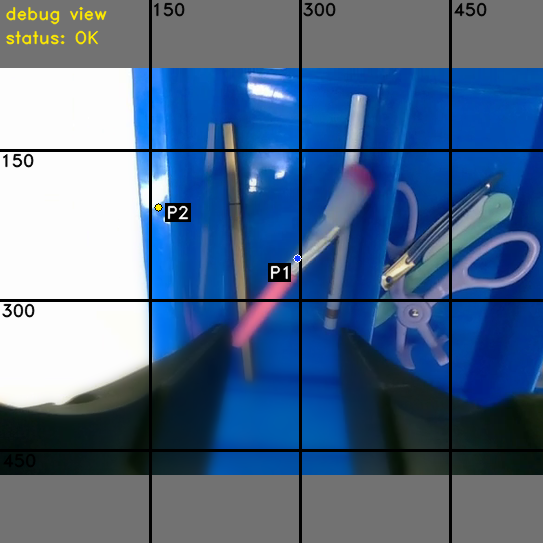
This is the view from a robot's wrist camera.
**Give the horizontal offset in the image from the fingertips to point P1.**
Right: 0.6 centimetres.

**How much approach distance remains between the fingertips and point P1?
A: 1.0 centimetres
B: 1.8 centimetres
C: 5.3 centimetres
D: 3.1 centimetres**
C

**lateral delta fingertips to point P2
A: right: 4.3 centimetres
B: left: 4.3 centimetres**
B

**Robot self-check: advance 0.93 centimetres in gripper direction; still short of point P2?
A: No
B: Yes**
B

